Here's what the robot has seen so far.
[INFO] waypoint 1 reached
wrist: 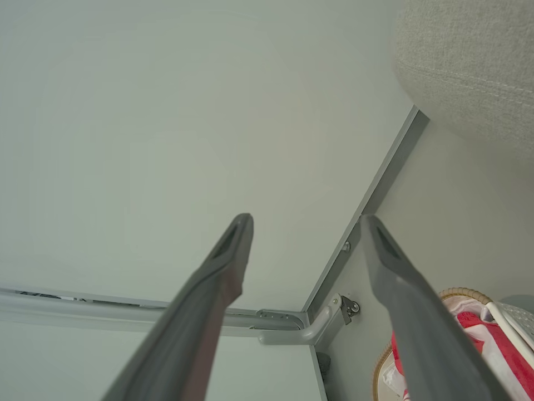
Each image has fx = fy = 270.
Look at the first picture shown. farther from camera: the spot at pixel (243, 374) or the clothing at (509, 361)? the spot at pixel (243, 374)
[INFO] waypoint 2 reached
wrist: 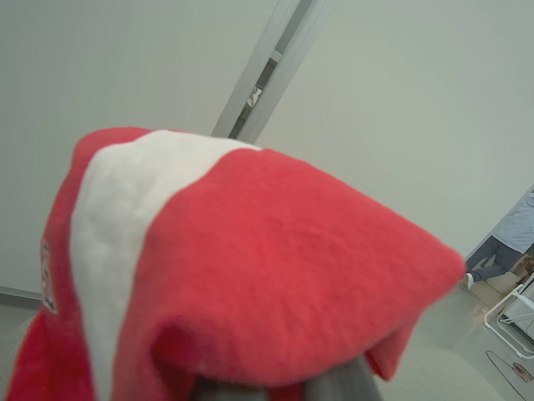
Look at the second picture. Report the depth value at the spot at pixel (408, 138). 66.3 centimetres
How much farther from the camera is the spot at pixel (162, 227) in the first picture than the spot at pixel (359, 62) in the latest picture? 19.0 centimetres
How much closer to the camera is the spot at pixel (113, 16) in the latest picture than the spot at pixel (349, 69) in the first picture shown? 15.7 centimetres
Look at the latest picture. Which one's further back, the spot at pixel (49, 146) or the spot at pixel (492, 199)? the spot at pixel (492, 199)
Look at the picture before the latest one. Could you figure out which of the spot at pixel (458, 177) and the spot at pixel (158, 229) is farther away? the spot at pixel (158, 229)
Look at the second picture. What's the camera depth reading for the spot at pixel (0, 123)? 43.5 centimetres
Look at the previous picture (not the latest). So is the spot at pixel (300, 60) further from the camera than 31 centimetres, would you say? yep
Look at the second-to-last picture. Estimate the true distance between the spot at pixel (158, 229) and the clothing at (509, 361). 72.0 centimetres
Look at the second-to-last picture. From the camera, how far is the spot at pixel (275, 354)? 78.3 centimetres
